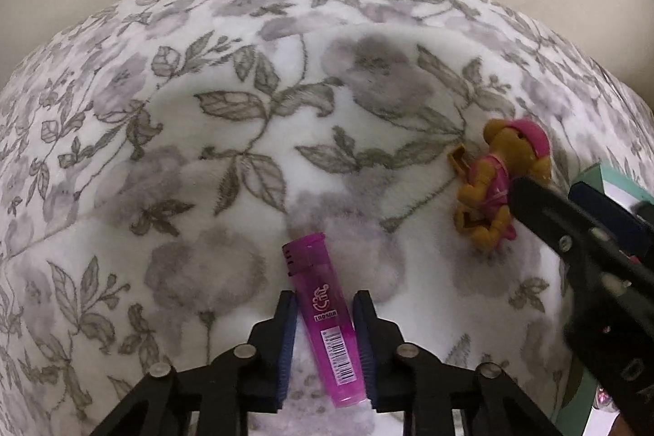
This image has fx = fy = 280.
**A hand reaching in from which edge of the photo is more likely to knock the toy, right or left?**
right

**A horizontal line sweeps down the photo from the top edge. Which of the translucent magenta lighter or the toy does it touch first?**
the toy

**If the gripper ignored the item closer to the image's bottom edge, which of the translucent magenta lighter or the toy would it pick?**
the toy

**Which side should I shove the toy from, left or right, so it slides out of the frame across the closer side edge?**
left

